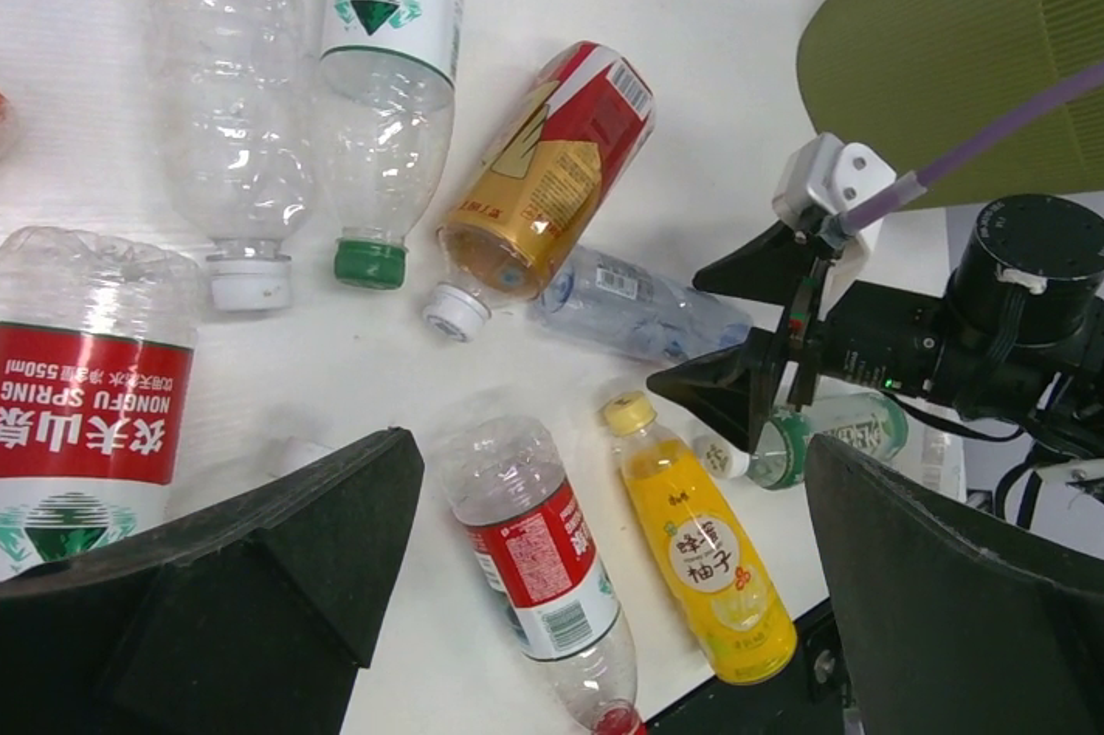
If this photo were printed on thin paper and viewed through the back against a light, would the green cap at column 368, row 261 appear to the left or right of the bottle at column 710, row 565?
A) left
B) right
B
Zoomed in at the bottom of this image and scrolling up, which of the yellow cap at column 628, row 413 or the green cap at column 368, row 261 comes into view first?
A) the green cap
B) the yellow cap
B
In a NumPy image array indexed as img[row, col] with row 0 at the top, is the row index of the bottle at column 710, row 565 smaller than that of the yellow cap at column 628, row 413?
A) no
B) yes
A
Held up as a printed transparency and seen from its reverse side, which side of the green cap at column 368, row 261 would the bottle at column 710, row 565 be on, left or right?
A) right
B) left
B
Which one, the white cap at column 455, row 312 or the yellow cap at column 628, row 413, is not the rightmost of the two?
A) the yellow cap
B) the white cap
B
